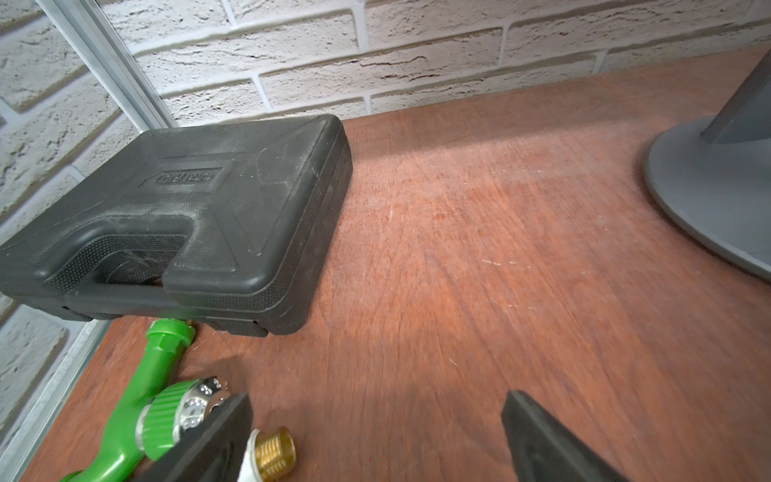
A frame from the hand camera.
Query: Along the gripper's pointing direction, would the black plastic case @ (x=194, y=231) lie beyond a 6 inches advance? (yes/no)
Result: no
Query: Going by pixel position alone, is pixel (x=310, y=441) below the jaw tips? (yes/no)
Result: Yes.
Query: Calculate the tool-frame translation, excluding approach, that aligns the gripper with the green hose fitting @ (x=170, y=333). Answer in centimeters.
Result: Shift 14.1 centimeters to the left and 4.3 centimeters down.
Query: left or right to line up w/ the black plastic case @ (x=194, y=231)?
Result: Left.
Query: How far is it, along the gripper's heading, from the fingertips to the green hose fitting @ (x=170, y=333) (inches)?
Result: Still 2.8 inches.
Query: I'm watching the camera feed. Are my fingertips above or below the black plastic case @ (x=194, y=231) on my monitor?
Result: The fingertips appear below the black plastic case @ (x=194, y=231) in the picture.
